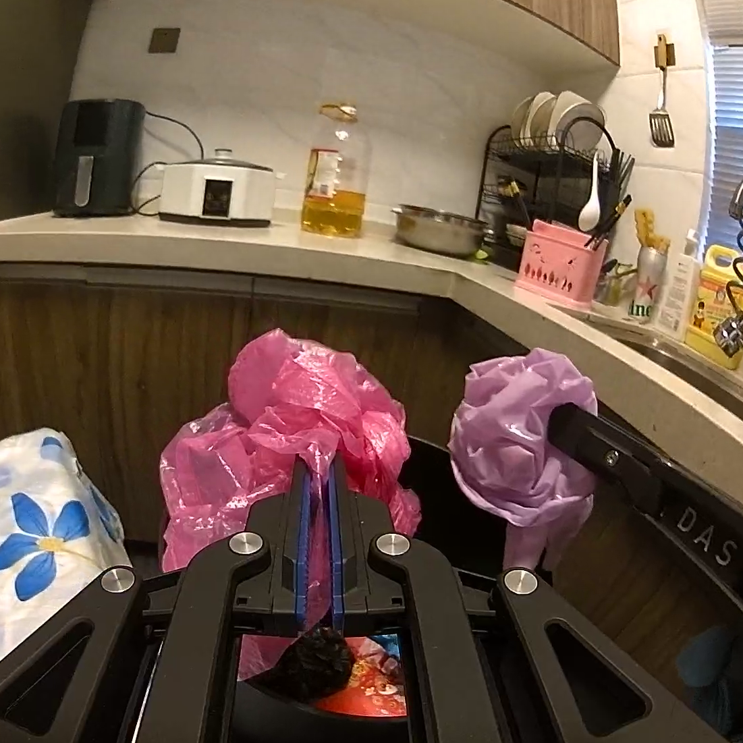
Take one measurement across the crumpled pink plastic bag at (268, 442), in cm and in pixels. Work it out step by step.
Actual span ≈ 8.7 cm
Edges: (160, 459), (403, 423)
Span in the image = √((403 − 160)² + (459 − 423)²) = 246 px
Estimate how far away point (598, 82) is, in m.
0.83
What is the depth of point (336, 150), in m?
0.90
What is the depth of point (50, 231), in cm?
56.0
